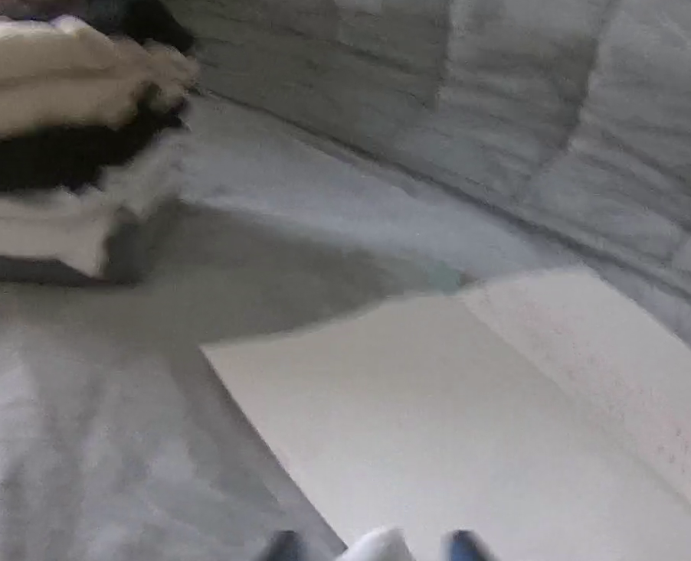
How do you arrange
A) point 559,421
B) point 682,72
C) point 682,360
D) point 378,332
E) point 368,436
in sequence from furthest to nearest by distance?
1. point 682,72
2. point 682,360
3. point 378,332
4. point 559,421
5. point 368,436

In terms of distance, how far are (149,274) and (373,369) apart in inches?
5.84

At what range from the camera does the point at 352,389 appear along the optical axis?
0.800 ft

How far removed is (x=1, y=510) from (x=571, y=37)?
0.508 meters

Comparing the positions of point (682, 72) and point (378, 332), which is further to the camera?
point (682, 72)

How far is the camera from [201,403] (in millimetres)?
225

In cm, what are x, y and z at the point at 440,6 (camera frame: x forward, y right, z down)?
(50.6, 8.5, -27.1)

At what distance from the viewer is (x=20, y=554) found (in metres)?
0.145

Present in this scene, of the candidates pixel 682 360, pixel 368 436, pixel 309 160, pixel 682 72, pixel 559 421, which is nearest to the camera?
pixel 368 436

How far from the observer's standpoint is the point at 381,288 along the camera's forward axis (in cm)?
34.9

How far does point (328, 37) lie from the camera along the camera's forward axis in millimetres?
601

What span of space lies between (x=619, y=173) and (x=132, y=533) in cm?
44.6

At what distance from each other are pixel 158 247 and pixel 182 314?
0.081 metres

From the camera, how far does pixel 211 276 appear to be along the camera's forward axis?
0.329 meters

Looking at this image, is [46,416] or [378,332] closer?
[46,416]

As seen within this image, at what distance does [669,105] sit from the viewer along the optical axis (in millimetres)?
401

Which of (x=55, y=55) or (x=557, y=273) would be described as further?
(x=557, y=273)

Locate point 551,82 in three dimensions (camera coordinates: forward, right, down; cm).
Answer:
(46.3, 17.5, -18.3)

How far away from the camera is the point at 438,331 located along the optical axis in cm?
29.7

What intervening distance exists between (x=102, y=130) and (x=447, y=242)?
10.07 inches

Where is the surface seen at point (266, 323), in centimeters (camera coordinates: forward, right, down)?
(29.3, -4.0, 2.1)

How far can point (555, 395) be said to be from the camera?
27.2 cm

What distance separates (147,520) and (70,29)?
0.228 m
